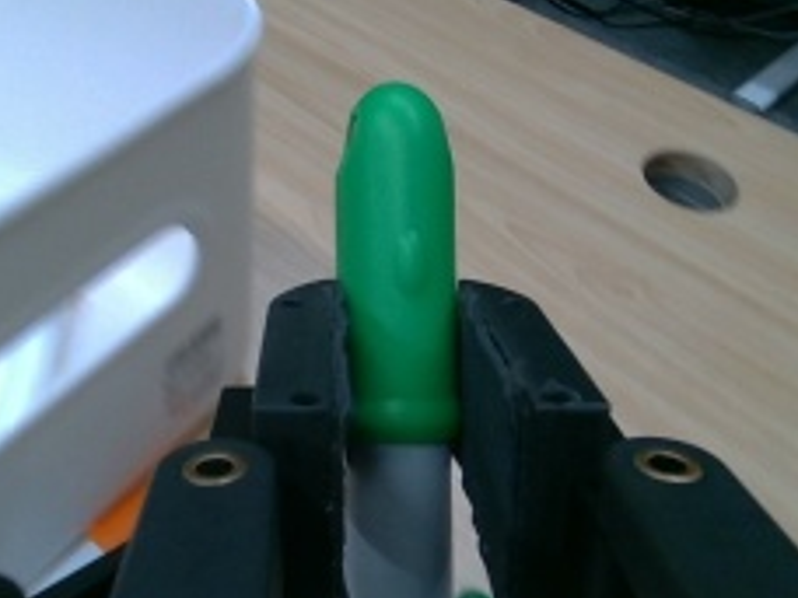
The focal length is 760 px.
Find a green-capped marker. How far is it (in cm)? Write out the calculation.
Pixel: (397, 281)
Edge pixels: (337, 262), (453, 262)
Size in the image = 453 − 337 = 116 px
Physical size ≈ 1.6 cm
Depth = focal length × physical size / size in the image = 760 × 1.6 / 116 = 10.5 cm
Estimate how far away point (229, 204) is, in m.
0.205
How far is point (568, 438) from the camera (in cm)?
7.4
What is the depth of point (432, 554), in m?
0.097
